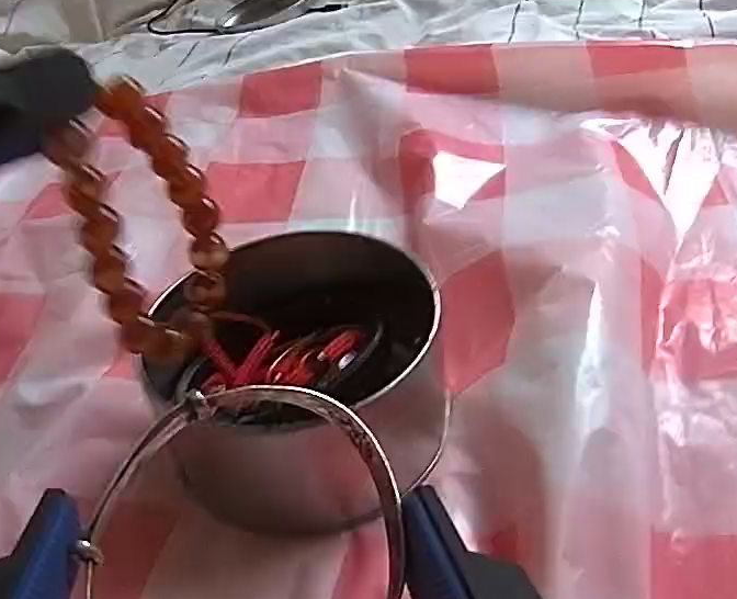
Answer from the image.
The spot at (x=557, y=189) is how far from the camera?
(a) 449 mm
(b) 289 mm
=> b
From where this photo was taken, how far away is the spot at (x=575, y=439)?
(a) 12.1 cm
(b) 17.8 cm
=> b
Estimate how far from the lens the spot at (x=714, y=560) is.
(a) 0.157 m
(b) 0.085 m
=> a
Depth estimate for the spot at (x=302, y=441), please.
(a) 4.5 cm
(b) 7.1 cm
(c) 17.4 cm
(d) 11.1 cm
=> c
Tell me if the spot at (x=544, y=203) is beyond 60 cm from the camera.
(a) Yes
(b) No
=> b
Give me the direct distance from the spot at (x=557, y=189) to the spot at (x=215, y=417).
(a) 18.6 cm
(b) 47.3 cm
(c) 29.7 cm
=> a
